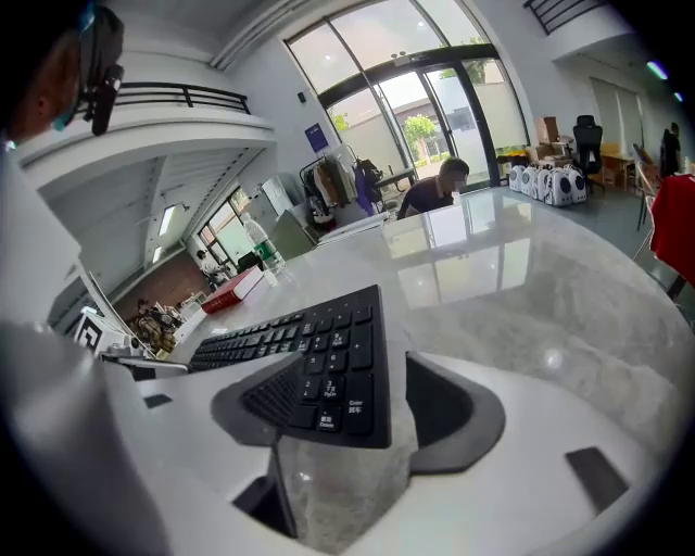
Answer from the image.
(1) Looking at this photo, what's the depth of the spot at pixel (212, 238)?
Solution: 4.44 meters
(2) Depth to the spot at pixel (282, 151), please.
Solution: 2.62 meters
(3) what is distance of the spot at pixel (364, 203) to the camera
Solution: 2.54 meters
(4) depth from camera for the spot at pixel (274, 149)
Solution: 2.62 meters
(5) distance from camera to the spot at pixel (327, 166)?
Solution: 2.39 meters
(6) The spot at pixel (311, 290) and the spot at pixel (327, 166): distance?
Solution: 2.73 meters
